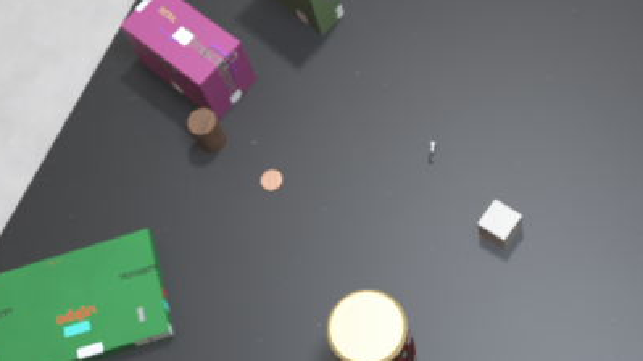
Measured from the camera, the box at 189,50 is 4 ft away.
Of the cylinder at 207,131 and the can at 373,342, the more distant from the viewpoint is the cylinder.
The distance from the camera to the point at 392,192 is 4 ft.
